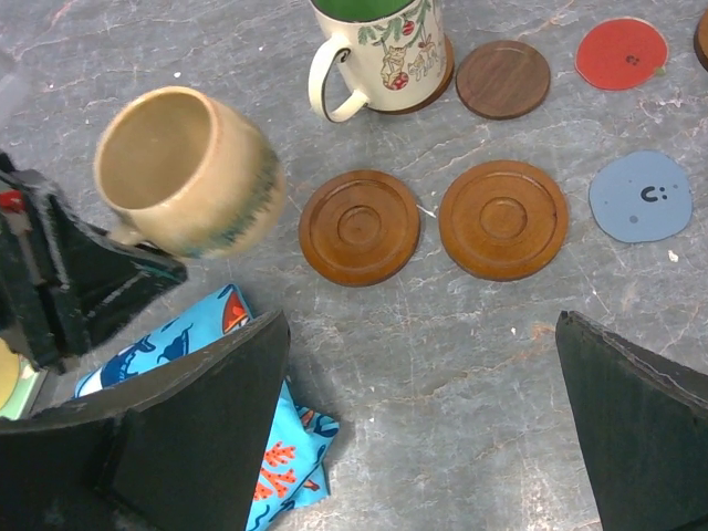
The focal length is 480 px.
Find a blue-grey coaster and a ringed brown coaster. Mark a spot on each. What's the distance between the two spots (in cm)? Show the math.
Blue-grey coaster: pixel (637, 194), depth ≈ 40.7 cm
Ringed brown coaster: pixel (361, 224), depth ≈ 42.8 cm
Offset across the image ≈ 24.0 cm
Depth offset = 42.8 - 40.7 = 2.1 cm
Straight-line distance = √(offset across the image² + depth offset²) = √(24.0² + 2.1²) = 24.1 cm
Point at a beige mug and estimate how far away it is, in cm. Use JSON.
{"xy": [178, 152], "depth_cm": 32.1}
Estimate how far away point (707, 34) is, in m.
0.437
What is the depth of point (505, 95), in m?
0.451
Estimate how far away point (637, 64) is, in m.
0.448
